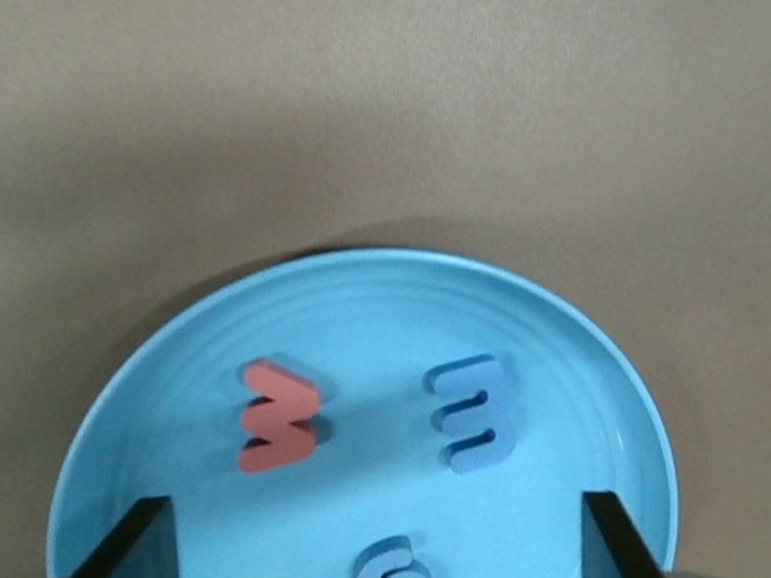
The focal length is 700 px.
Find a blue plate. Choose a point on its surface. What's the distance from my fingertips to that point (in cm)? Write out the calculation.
Where the fingertips would meet: pixel (380, 504), depth ≈ 16.4 cm
Blue plate: pixel (360, 320), depth ≈ 22.1 cm
Ahead = object depth − fingertip depth = 22.1 − 16.4 = 5.7 cm
Right of the fingertips ≈ -1.0 cm
Down from the fingertips ≈ -3.8 cm
Distance = √(ahead² + right² + down²) = √(5.7² + (-1.0)² + (-3.8)²) = 6.9 cm
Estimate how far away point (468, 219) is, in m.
0.229
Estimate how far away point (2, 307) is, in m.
0.213
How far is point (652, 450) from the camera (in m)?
0.229
